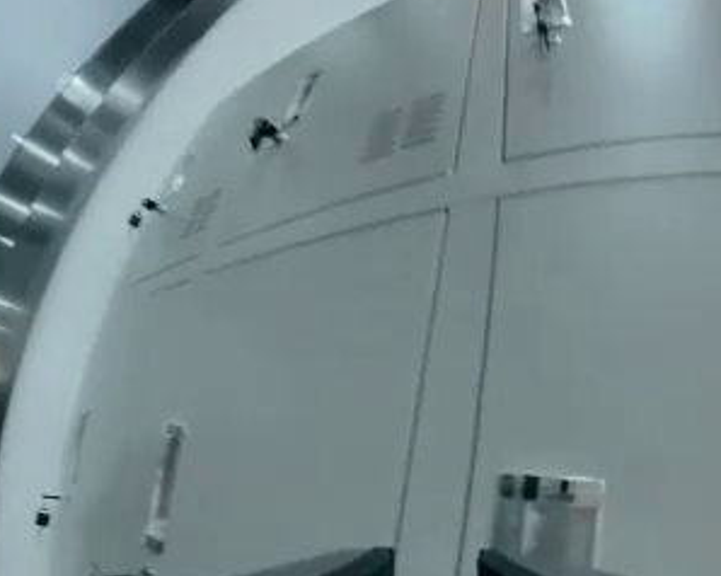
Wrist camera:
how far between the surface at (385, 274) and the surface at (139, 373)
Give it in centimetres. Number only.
30.2
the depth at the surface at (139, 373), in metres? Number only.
0.361
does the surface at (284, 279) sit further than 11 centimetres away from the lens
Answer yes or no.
yes
